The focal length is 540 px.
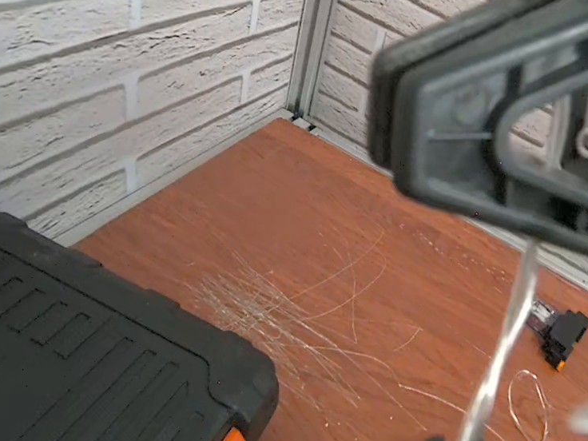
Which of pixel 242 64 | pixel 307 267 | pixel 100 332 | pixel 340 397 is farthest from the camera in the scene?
pixel 242 64

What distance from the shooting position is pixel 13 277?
17.80 inches

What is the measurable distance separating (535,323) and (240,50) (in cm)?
45.7

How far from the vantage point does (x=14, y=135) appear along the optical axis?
0.511 m

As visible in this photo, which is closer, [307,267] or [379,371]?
[379,371]

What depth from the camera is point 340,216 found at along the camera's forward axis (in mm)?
652

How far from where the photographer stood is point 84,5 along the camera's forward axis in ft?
1.614

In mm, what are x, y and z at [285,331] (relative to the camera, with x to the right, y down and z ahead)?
(-1, 93, 531)

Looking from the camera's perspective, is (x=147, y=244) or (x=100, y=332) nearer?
(x=100, y=332)

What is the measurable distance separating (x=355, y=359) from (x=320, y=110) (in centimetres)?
42.2

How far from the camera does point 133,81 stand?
575 millimetres

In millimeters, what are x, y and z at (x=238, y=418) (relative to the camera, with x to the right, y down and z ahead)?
(-29, 116, 390)

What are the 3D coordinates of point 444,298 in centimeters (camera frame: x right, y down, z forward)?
(16.4, 8.1, 58.1)

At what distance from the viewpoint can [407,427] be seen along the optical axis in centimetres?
47.4

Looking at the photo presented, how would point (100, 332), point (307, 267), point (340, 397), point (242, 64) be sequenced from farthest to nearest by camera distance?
point (242, 64)
point (307, 267)
point (340, 397)
point (100, 332)

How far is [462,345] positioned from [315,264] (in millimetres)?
172

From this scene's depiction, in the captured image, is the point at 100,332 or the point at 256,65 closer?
the point at 100,332

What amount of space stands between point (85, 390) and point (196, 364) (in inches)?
2.47

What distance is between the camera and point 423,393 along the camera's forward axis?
498 millimetres

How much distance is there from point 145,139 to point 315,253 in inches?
8.24

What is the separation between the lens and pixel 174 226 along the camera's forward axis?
610 mm

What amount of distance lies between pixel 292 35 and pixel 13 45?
358 mm

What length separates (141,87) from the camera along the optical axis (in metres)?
0.588
